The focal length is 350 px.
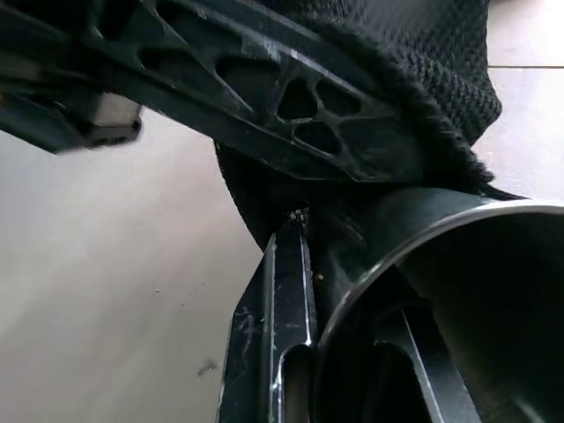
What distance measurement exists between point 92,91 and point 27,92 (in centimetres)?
1.1

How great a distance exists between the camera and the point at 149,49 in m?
0.061

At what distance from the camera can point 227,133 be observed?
0.064m

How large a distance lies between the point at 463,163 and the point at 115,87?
0.069 m

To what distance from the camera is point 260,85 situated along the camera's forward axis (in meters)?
0.062

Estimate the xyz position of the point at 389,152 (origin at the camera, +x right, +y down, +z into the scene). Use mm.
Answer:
(22, -12, 68)

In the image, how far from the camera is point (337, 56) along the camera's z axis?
0.206 feet

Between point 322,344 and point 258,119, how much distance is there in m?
0.040

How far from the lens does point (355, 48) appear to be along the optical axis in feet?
0.207

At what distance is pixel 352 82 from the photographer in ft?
0.207

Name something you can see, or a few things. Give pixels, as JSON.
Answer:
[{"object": "metal cup", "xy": [440, 290]}]

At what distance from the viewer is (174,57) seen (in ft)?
0.200

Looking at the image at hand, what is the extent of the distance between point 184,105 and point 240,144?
0.041 feet

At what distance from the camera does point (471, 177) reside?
0.069m

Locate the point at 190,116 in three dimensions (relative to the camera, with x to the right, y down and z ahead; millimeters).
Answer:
(-16, -18, 64)
